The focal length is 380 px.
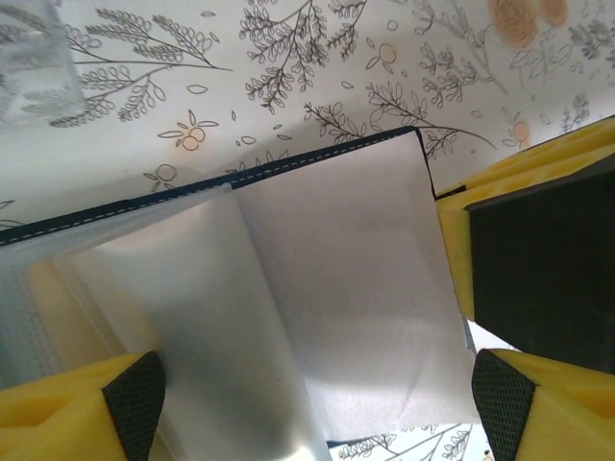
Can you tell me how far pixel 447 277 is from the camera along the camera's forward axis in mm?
116

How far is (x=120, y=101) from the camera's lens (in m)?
0.115

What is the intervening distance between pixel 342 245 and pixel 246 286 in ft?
0.109

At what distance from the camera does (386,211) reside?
0.382ft

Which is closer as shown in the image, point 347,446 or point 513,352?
point 513,352

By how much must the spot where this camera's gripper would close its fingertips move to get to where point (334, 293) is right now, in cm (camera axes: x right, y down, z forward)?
(0.6, -1.4, 2.9)

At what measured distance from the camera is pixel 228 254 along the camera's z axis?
0.350 ft

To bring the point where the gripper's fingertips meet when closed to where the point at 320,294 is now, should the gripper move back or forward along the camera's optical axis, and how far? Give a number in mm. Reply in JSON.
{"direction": "forward", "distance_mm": 29}

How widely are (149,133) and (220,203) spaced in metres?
0.037

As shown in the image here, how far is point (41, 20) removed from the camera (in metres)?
0.107

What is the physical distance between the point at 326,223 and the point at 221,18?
82 mm

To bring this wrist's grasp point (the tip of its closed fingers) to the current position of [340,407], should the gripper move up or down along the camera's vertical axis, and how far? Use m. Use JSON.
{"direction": "down", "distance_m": 0.026}

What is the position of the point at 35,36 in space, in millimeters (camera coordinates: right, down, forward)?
(-79, -56, 106)

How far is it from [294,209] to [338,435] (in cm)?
7.9

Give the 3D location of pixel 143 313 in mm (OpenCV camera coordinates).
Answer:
(-44, 22, 99)

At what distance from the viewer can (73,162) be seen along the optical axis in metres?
0.109

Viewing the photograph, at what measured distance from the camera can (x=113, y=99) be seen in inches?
4.51

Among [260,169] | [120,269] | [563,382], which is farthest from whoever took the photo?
[260,169]

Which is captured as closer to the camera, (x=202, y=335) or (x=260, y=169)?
(x=202, y=335)

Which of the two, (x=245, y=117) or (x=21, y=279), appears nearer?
(x=21, y=279)

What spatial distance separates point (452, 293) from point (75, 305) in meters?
0.109

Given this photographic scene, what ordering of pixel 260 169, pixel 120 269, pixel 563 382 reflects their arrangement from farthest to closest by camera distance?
pixel 260 169, pixel 120 269, pixel 563 382

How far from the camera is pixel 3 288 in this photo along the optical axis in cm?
9.6

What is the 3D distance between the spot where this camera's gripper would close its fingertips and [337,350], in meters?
0.032

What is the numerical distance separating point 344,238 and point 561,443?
74 mm

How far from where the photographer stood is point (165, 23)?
4.81 inches

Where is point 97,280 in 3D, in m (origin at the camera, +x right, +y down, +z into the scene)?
(-0.056, 0.013, 0.097)
